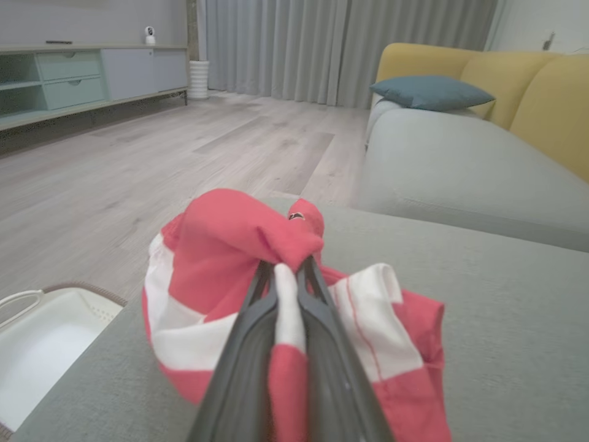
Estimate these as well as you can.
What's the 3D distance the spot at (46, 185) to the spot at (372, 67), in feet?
10.6 feet.
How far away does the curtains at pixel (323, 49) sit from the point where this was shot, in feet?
11.1 feet.
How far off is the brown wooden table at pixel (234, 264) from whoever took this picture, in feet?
No brown wooden table in view, so I can't say.
